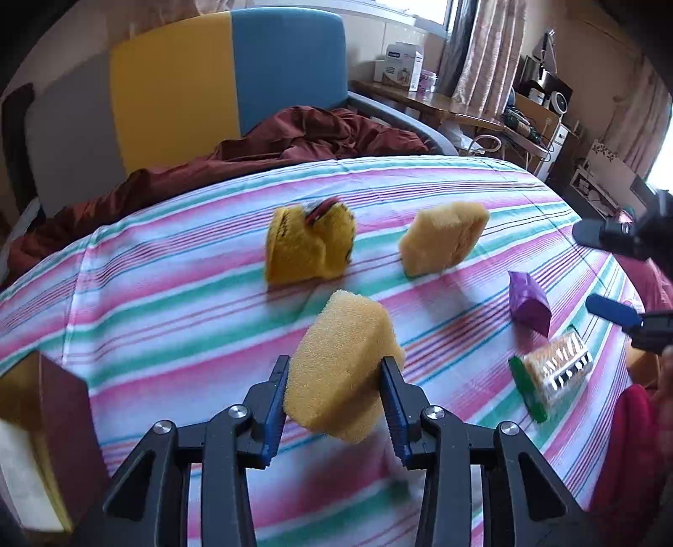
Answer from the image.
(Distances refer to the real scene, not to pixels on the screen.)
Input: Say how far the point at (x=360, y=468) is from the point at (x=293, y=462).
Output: 3.7 centimeters.
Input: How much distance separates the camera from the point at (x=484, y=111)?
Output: 106.0 centimeters.
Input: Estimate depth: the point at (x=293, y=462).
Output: 12.0 centimeters.
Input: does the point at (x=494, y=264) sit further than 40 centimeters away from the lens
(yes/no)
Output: No.
